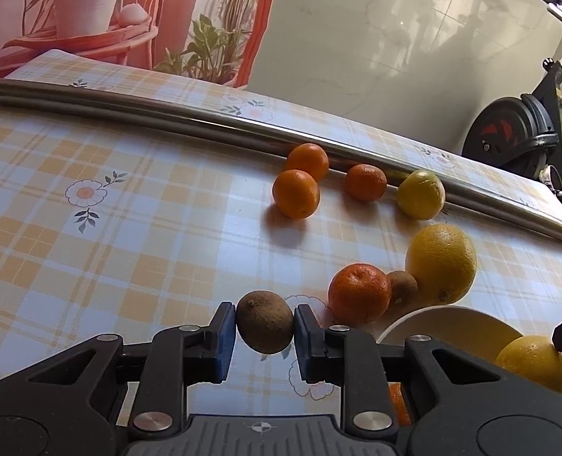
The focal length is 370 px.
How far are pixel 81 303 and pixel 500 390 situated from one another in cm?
19.5

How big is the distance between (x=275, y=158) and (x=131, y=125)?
0.14m

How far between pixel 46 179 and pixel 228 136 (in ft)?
0.54

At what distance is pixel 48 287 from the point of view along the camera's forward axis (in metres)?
0.18

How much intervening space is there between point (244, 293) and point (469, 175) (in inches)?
15.83

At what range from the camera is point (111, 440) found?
51mm

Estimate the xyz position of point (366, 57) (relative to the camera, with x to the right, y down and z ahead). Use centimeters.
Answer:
(33.4, -65.5, 130.7)

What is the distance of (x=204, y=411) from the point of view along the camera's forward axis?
162mm

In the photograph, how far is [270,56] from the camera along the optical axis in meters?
1.28

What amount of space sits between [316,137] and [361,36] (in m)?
1.14

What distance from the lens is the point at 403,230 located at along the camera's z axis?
1.060ft

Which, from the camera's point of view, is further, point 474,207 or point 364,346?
point 474,207

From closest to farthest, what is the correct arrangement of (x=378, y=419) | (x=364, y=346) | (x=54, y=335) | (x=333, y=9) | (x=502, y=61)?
(x=378, y=419), (x=364, y=346), (x=54, y=335), (x=333, y=9), (x=502, y=61)

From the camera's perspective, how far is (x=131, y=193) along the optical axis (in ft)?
0.84

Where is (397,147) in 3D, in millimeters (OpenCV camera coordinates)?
(153, -105, 466)

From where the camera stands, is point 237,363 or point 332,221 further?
point 332,221

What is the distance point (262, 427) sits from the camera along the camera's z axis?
5.9cm

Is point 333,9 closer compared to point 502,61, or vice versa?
point 333,9

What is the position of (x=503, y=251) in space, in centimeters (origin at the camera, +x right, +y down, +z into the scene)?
(24.2, 2.6, 35.3)

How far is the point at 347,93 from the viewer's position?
55.29 inches

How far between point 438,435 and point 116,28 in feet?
2.54

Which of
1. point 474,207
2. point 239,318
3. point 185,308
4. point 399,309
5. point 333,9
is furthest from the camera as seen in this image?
point 333,9

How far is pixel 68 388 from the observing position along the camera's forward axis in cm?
6.3
